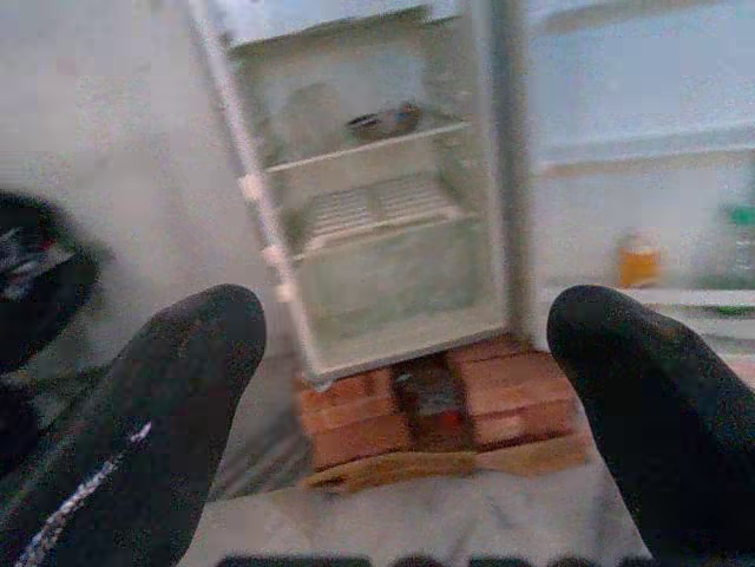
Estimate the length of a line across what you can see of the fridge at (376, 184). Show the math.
Actual span ≈ 42.8 cm
Endpoints: (243, 194), (501, 176)
Span in the image = √((501 - 243)² + (194 - 176)²) = 259 px
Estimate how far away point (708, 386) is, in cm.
6.6
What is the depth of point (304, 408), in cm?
101.9
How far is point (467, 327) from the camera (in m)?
0.997
